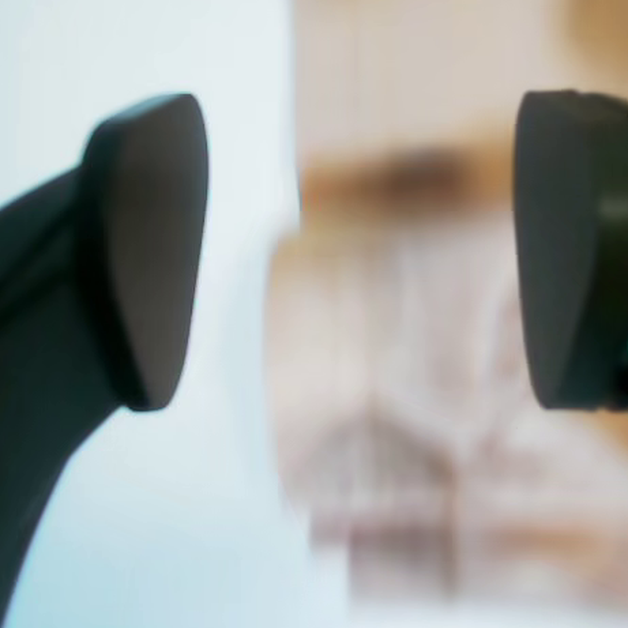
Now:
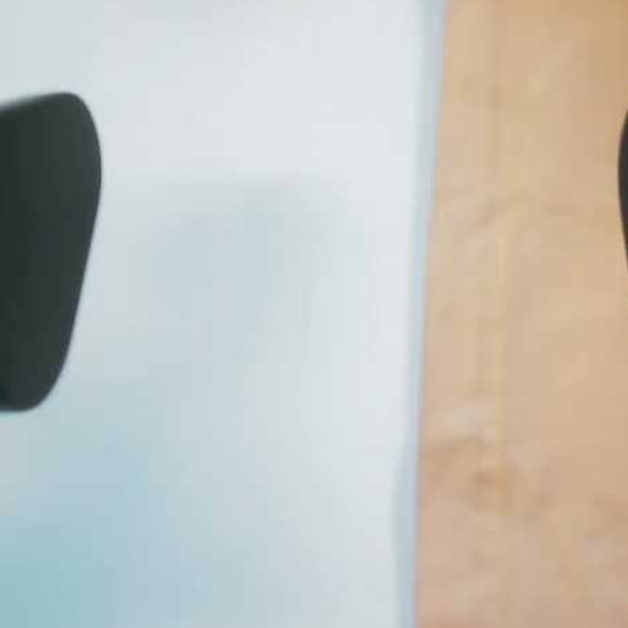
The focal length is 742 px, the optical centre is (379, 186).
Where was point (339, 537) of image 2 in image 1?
out of view
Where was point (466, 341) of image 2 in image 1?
out of view
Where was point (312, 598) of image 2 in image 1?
out of view
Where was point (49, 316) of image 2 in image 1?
on the gripper
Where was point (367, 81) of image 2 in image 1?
out of view
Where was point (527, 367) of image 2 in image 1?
out of view
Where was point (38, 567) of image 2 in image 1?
out of view
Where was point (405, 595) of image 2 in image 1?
out of view
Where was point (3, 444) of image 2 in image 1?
out of view
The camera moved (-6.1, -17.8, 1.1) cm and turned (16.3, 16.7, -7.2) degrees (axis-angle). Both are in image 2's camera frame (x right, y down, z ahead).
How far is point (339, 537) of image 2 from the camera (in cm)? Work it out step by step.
Match in image 1: out of view, so can't triangulate
Depth ~ 16.1 cm
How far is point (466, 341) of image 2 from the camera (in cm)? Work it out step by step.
Match in image 1: out of view, so can't triangulate
Depth ~ 17.0 cm
